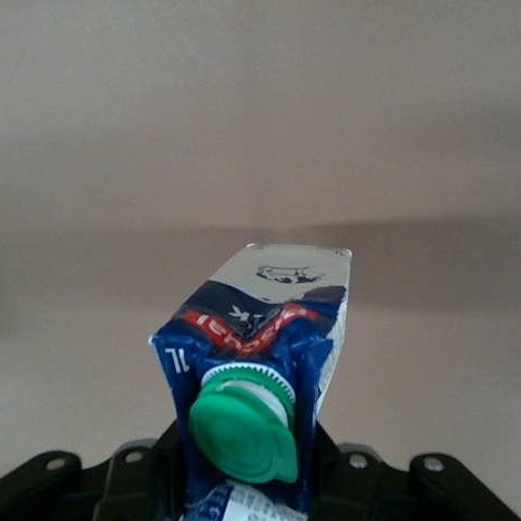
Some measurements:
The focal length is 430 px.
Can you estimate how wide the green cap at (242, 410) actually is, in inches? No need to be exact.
I'd put it at 1 inch.

